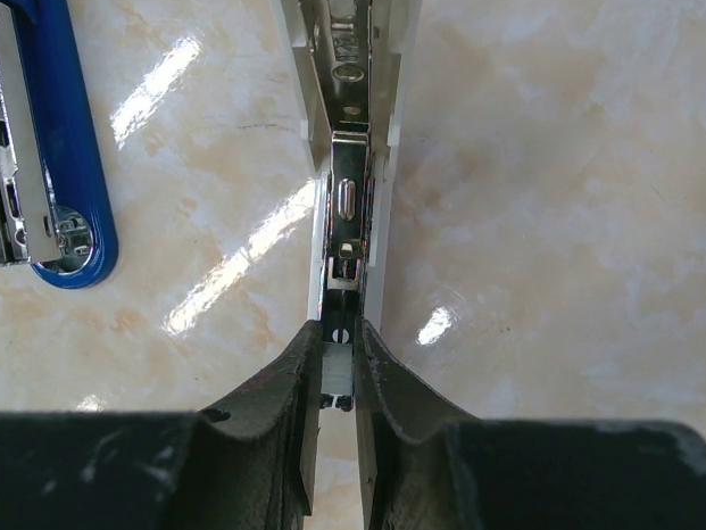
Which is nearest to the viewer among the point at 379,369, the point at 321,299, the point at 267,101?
the point at 379,369

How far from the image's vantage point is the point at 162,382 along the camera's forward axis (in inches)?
7.72

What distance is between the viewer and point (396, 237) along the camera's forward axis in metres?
0.182

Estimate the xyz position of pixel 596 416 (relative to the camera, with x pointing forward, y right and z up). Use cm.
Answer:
(18.8, 10.4, -6.5)

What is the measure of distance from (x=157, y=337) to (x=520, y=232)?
0.525 feet

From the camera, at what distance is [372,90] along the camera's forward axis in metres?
0.106

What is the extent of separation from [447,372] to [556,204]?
8.2cm

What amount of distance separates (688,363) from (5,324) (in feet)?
0.971

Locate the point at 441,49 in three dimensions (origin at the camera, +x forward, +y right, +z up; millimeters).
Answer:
(172, 34, 83)

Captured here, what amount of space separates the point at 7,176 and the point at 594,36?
22.2 cm

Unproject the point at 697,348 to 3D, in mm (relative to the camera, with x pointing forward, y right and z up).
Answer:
(182, 142, -34)

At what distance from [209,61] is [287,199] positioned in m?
0.062

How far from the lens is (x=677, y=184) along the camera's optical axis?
17.4cm

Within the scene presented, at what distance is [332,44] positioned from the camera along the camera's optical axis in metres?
0.089

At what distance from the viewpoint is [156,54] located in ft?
0.582

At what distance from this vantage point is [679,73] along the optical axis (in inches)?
6.65

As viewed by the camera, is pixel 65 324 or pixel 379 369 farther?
pixel 65 324

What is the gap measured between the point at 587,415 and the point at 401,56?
169mm

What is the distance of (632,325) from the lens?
0.182 m

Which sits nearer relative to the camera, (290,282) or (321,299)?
(321,299)

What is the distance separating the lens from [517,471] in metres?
0.032

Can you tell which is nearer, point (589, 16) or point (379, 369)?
point (379, 369)

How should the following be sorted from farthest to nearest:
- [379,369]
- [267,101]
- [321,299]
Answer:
[267,101] > [321,299] > [379,369]
